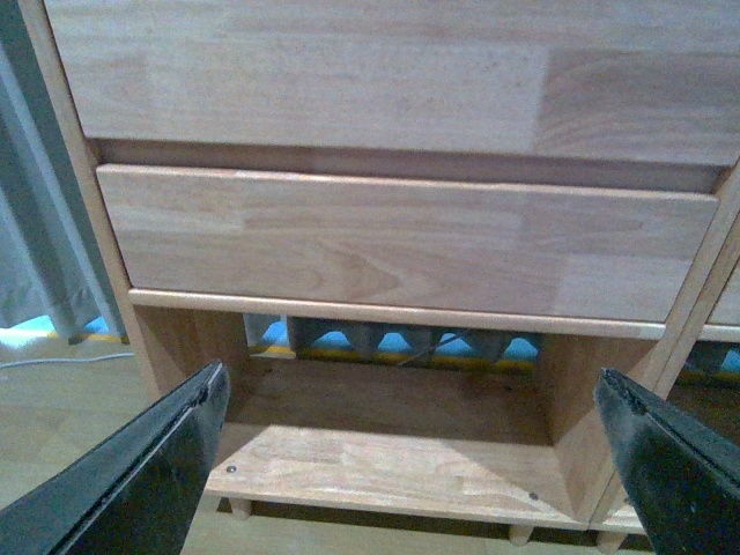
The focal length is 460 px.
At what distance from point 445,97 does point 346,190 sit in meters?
0.112

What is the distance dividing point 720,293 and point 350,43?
412 millimetres

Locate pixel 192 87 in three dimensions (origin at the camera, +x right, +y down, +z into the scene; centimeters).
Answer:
(-14.5, -16.0, 37.4)

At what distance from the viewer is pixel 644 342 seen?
0.480 m

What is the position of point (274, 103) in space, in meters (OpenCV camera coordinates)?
(-0.077, -0.146, 0.374)

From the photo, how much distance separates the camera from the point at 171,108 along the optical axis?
15.11 inches

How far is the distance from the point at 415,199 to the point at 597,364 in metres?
0.339

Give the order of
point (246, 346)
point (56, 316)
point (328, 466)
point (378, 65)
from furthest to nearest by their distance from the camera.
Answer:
point (56, 316), point (246, 346), point (328, 466), point (378, 65)

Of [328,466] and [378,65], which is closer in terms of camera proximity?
[378,65]

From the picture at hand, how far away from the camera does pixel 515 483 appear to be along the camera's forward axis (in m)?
0.685

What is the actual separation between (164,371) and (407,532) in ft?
1.464

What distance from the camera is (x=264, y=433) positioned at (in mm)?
768

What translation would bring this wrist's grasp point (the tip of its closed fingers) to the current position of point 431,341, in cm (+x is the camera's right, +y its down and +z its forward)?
(10.3, 8.3, 73.4)

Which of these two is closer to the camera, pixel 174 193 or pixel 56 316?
pixel 174 193

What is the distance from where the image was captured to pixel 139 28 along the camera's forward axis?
0.356 metres

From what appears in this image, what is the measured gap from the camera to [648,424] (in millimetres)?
85

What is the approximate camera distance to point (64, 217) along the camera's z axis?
0.893 metres

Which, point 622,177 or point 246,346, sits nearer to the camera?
point 622,177

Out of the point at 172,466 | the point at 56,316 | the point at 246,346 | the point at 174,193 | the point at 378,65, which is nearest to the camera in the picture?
the point at 172,466

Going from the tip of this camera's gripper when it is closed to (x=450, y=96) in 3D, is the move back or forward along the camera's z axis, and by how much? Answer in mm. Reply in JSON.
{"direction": "forward", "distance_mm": 257}

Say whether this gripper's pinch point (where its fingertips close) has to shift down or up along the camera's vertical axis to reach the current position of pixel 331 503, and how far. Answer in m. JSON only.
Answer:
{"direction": "down", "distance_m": 0.296}

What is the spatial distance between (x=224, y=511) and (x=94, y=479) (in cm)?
78.3

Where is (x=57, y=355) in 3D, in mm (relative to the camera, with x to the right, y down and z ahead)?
(-777, 179, 1136)

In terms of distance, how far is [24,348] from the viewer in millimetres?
1152

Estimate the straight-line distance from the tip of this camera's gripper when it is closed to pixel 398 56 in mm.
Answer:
314

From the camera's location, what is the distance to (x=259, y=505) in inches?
29.63

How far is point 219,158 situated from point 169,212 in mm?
76
